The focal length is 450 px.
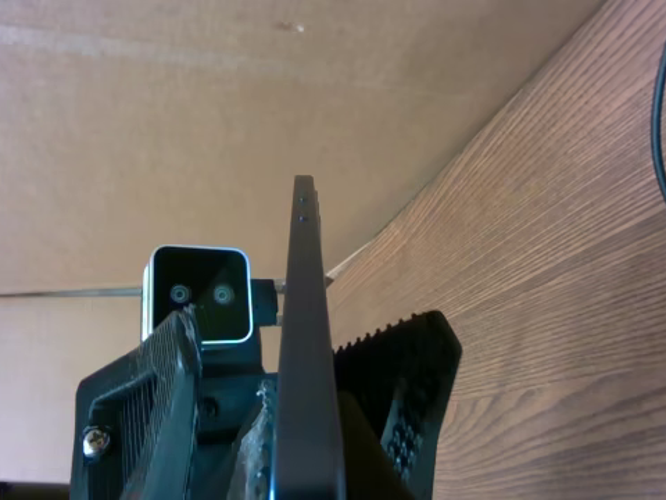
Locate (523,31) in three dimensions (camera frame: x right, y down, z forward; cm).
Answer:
(15.1, -17.3, 35.8)

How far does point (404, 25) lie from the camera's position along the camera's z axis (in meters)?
0.337

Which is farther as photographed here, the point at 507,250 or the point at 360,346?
the point at 507,250

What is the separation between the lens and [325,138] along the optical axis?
461 millimetres

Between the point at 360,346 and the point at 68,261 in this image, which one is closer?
the point at 360,346

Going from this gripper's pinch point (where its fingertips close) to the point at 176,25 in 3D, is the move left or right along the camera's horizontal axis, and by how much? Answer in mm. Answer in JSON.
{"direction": "left", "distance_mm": 106}

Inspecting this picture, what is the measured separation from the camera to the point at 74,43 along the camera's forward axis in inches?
12.07

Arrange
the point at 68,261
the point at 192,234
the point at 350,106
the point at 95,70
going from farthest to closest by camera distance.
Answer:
the point at 68,261
the point at 192,234
the point at 350,106
the point at 95,70

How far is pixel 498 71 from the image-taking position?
1.310 ft

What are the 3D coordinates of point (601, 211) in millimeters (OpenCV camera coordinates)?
(203, -29, 344)

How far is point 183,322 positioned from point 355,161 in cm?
42.4

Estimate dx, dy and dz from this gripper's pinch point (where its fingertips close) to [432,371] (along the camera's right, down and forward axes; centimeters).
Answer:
(3.0, -0.1, 3.1)

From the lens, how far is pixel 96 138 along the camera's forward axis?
40.8 cm

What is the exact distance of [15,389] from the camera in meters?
0.874

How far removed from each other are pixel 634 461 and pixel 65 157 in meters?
0.542

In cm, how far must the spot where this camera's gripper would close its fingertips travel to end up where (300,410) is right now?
2.9

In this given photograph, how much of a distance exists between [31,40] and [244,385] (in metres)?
0.290

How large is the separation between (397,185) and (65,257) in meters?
0.526

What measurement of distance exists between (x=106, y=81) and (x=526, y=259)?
1.265 ft

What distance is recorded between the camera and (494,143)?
45.1cm

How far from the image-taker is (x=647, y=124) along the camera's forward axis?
31.2 centimetres

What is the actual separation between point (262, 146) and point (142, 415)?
1.214 ft

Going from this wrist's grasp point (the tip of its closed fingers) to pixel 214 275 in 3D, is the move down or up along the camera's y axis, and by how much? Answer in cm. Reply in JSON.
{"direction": "up", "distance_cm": 2.3}

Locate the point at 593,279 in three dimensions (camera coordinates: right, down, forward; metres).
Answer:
(0.201, 0.023, 0.351)

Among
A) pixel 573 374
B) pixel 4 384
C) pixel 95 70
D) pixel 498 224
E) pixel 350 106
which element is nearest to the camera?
pixel 95 70

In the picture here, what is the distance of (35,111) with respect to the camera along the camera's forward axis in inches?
14.34

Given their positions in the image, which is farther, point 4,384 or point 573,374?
point 4,384
